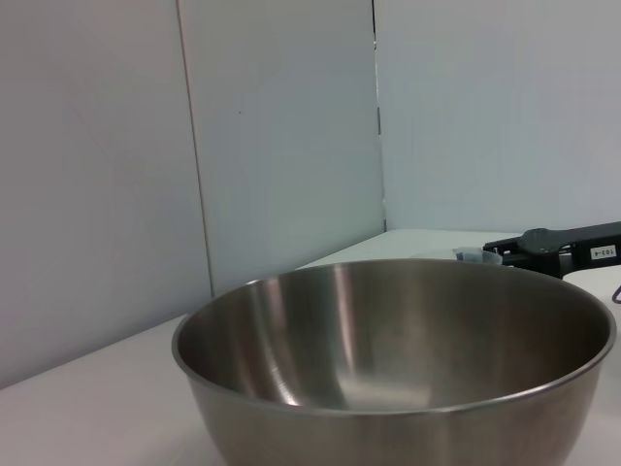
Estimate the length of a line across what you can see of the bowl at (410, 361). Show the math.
Real span ≈ 17.8 cm
Opposite edges: (178, 362), (601, 362)
Span in pixels = 601 − 178 = 423 px
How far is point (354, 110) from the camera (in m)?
0.920
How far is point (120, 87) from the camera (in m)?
0.578
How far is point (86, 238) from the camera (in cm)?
55.4
